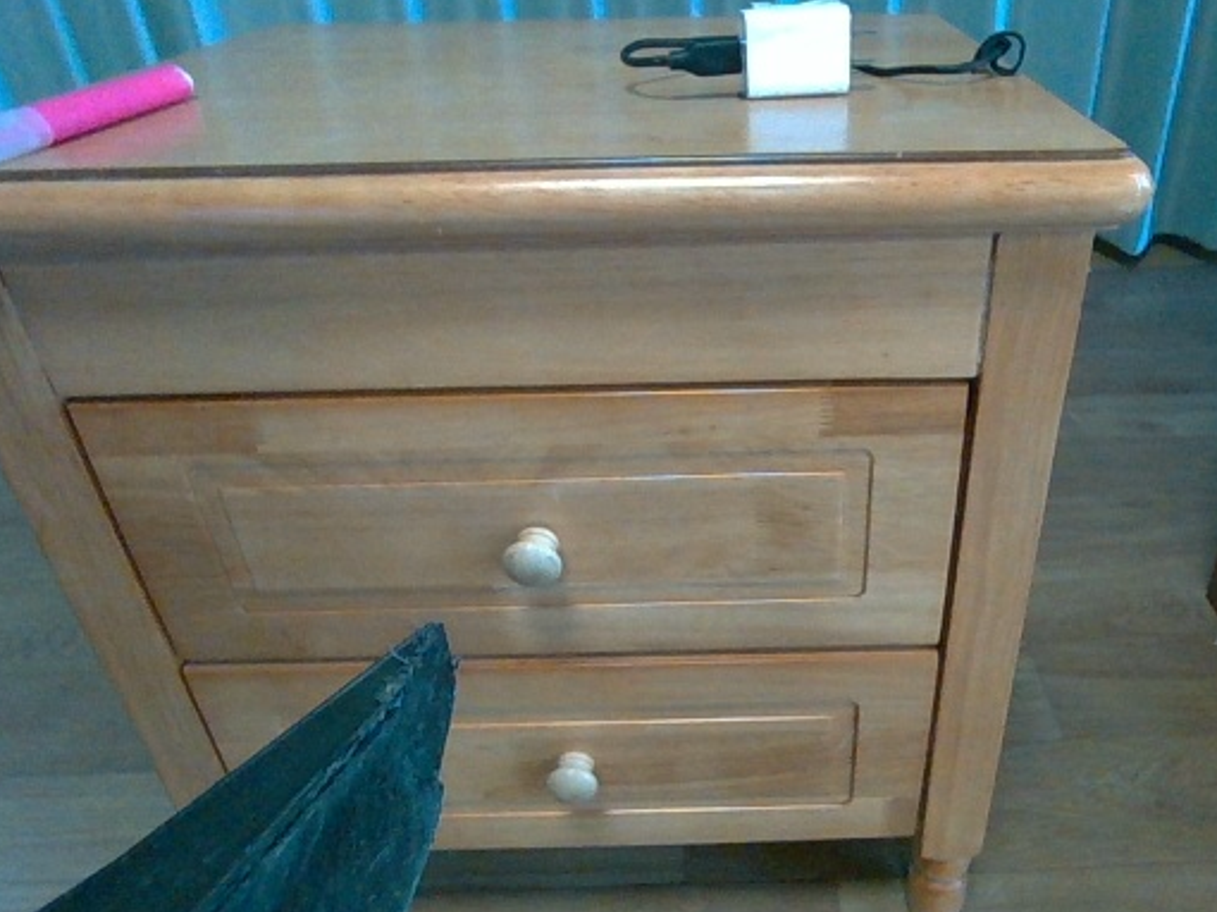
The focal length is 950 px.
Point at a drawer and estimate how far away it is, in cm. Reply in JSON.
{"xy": [724, 519], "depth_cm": 42.3}
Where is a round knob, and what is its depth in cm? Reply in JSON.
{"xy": [533, 562], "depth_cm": 41.0}
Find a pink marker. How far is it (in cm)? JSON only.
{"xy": [56, 120], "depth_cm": 37.8}
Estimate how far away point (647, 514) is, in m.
0.421
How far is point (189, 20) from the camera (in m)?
1.167
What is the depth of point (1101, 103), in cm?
138.6
